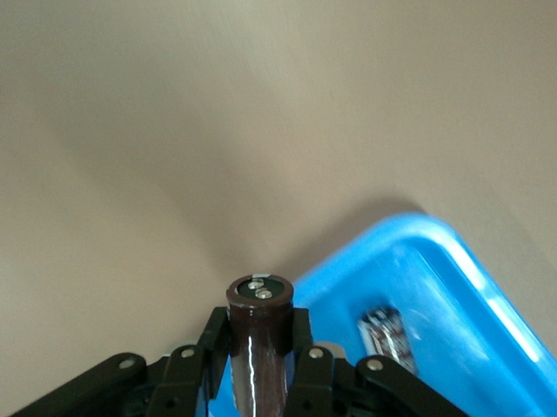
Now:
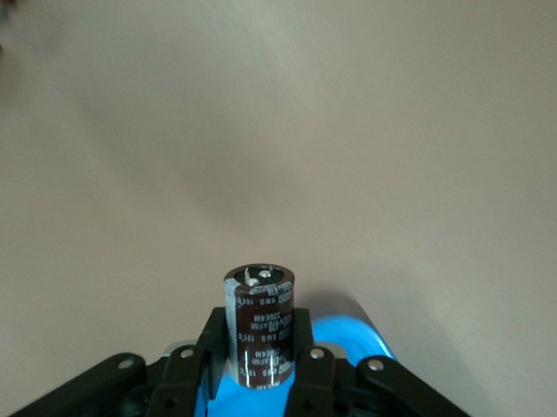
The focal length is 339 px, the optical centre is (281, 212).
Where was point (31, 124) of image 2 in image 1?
[24, 36]
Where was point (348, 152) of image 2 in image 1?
[401, 25]
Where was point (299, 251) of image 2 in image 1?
[349, 153]
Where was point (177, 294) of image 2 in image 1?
[209, 219]
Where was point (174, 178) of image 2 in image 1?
[195, 81]
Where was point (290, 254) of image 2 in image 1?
[338, 158]
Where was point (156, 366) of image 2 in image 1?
on the gripper
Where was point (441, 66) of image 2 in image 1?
out of view
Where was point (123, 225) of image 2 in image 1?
[139, 145]
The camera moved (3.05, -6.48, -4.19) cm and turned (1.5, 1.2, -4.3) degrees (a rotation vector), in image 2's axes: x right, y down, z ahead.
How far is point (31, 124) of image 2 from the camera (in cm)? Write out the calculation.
In image 1: (24, 36)
Lens distortion: small
With the camera's turn undone = (24, 36) rotated by (-1.5, -1.2, 4.3) degrees = (30, 26)
Disparity in y = 26 - 124 = -98 px
Pixels from centre = 26 - 212 = -186 px
Depth = (focal length × move down - pixels from centre × move ahead) / disparity = (339 × (-6.48) - (-186) × (-4.19)) / (-98) = (-2196.72 - 779.34) / (-98) = -2976.06 / (-98) = 30.4 cm
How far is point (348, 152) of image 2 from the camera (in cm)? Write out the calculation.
In image 1: (401, 25)
Lens distortion: small
With the camera's turn undone = (401, 25) rotated by (-1.5, -1.2, 4.3) degrees = (405, 47)
Disparity in y = 47 - 152 = -105 px
Pixels from centre = 47 - 212 = -165 px
Depth = (focal length × move down - pixels from centre × move ahead) / disparity = (339 × (-6.48) - (-165) × (-4.19)) / (-105) = (-2196.72 - 691.35) / (-105) = -2888.07 / (-105) = 27.5 cm
